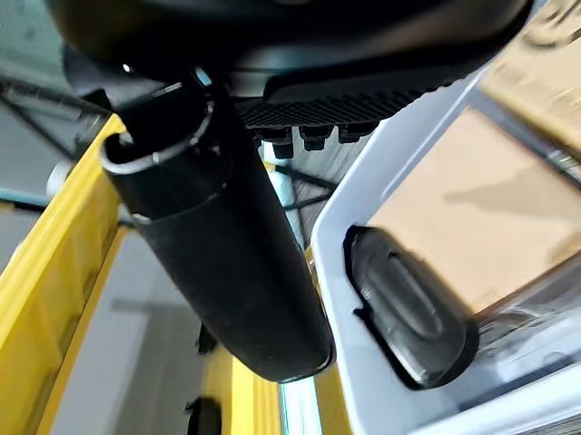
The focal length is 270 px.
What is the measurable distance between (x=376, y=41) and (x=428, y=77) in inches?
0.57

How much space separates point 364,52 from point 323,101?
15 mm

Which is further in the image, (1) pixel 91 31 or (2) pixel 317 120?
(2) pixel 317 120

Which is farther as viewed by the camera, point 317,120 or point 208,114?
point 317,120

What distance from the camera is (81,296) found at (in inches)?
22.98

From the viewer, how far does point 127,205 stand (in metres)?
0.054

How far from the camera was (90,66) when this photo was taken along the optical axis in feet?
0.150

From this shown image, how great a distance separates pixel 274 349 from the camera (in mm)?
82

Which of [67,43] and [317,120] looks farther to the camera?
[317,120]

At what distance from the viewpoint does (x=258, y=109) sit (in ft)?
0.214

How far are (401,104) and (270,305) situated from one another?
0.060 metres

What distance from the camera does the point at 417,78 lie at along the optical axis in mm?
55

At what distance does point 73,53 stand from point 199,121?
0.021 metres

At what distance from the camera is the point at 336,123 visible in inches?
2.95

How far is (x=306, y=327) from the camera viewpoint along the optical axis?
3.19 inches

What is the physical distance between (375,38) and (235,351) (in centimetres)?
8.4

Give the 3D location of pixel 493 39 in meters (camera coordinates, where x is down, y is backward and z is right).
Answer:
(-0.033, -0.048, 0.036)

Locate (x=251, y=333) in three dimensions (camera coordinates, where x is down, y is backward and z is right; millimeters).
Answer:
(30, -77, -11)

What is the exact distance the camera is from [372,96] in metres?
0.061

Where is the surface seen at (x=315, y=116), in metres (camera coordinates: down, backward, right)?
(-0.028, -0.070, 0.007)
